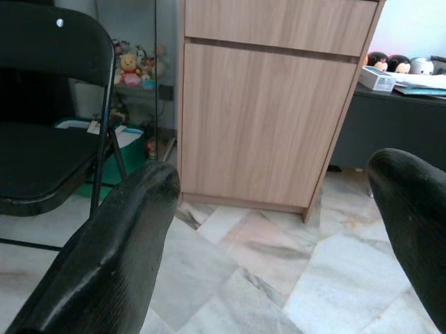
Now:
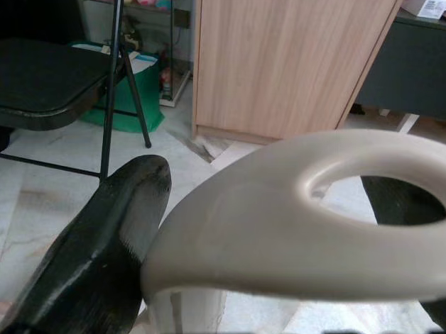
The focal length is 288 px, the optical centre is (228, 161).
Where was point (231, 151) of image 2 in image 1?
[216, 216]
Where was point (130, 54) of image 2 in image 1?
[117, 128]
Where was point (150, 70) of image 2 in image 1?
[136, 143]
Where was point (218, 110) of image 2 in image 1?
[202, 178]
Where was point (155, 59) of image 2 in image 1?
[141, 132]
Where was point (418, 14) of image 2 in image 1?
[373, 88]
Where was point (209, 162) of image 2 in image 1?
[195, 228]
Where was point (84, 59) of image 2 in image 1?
[74, 140]
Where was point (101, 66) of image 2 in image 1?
[89, 148]
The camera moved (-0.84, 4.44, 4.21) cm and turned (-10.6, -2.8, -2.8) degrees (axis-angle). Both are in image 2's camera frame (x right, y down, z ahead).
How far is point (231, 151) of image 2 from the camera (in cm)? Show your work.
In image 1: (216, 216)
Lens distortion: small
Without the rotation = (216, 216) rotated by (10.6, 2.8, 2.8) degrees = (229, 162)
Shift in y = 162 - 151 = 11 px
Pixels from centre = 162 - 161 = 1 px
Depth = (focal length * move down - pixels from centre * move ahead) / shift = (288 * 4.44 - 1 * 4.21) / 11 = (1278.72 - 4.21) / 11 = 1274.51 / 11 = 115.9 cm
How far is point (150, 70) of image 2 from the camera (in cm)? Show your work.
In image 1: (136, 143)
Lens distortion: small
Without the rotation = (136, 143) rotated by (10.6, 2.8, 2.8) degrees = (151, 85)
Shift in y = 85 - 70 = 15 px
Pixels from centre = 85 - 161 = -76 px
Depth = (focal length * move down - pixels from centre * move ahead) / shift = (288 * 4.44 - (-76) * 4.21) / 15 = (1278.72 - (-319.96)) / 15 = 1598.68 / 15 = 106.6 cm
